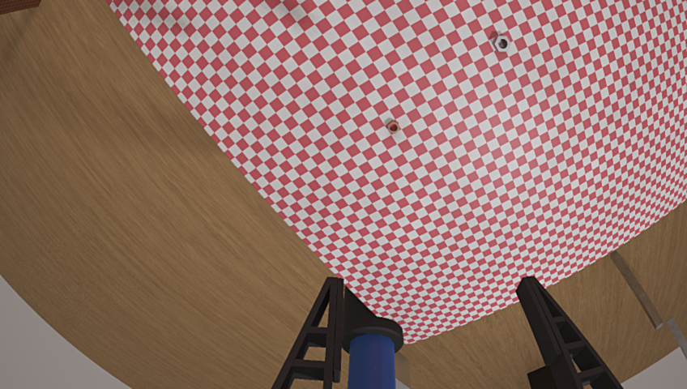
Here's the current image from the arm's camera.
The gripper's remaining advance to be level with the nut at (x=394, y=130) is 17.7 cm.
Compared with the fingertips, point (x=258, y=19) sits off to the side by 10.8 cm left.
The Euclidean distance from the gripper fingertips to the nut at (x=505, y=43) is 21.0 cm.
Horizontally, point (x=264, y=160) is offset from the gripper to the left.
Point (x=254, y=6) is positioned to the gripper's left.
